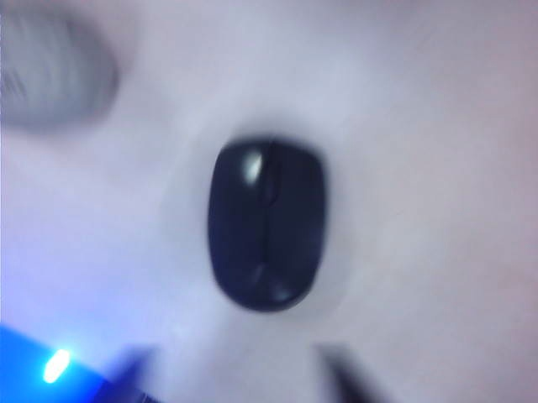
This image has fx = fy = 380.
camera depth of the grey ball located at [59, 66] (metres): 0.17
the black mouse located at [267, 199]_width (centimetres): 6
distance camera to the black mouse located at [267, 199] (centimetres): 20
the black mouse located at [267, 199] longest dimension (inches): 4
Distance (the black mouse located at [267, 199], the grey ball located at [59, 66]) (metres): 0.11
